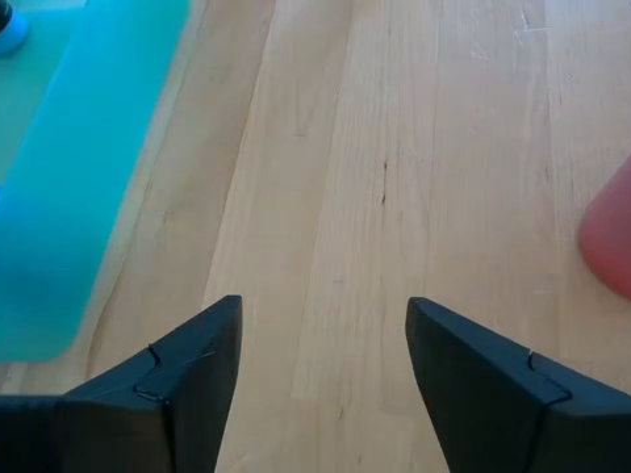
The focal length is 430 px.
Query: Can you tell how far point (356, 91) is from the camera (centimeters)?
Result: about 21.4 centimeters
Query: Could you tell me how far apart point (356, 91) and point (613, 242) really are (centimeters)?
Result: about 12.7 centimeters
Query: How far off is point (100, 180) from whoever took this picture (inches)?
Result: about 7.7 inches
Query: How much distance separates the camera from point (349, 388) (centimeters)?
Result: about 16.2 centimeters
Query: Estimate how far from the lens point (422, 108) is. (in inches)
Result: about 8.0 inches
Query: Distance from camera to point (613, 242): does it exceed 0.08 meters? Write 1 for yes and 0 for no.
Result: 1
